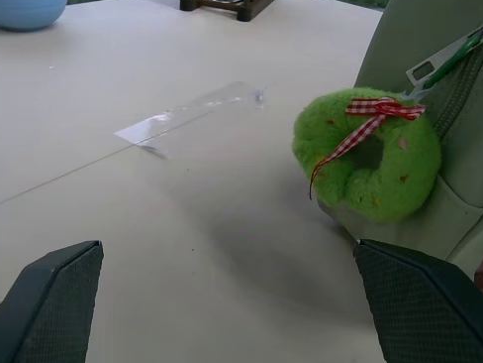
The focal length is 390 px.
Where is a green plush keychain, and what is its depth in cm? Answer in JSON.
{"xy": [386, 193], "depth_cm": 16.6}
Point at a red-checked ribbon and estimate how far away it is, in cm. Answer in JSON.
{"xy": [384, 107], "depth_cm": 16.3}
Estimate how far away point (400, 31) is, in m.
0.169
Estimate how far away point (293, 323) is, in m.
0.185
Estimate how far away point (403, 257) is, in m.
0.083
